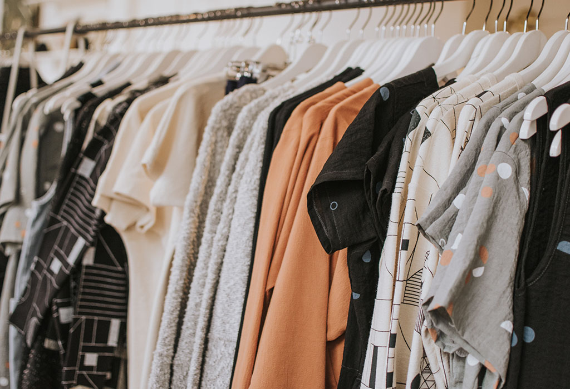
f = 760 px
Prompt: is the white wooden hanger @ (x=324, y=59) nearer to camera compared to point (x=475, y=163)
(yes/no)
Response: no

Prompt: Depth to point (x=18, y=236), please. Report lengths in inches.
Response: 80.3

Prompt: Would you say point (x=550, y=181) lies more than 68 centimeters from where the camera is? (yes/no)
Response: yes

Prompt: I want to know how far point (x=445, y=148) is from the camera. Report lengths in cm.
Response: 131.7

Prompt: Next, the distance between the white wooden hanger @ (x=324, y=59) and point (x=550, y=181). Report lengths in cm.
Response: 68.7

